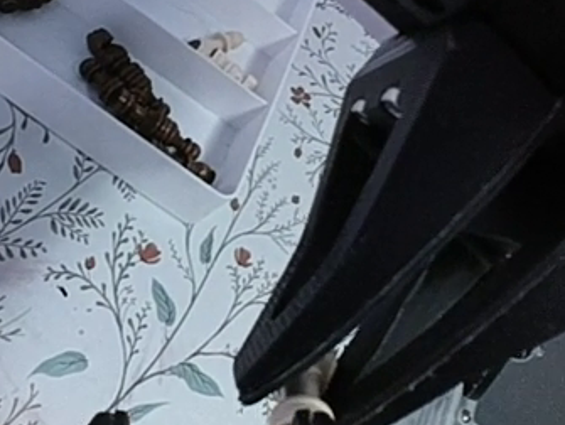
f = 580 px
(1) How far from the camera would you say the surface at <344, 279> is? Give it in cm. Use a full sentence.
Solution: Relative to the camera, the surface at <344, 279> sits at a depth of 9.8 cm.
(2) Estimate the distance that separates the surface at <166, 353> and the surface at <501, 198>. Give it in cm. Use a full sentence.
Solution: As the crow flies, the surface at <166, 353> to the surface at <501, 198> is 19.6 cm.
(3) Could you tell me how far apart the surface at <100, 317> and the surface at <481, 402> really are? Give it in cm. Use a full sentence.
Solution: The segment joining the surface at <100, 317> and the surface at <481, 402> has a length of 27.9 cm.
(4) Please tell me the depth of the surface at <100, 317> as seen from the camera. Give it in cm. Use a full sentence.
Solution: The distance between the lens and the surface at <100, 317> is 25.1 cm.
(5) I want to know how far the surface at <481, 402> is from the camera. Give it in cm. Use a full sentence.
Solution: The distance from the camera to the surface at <481, 402> comes out to 38.7 cm.
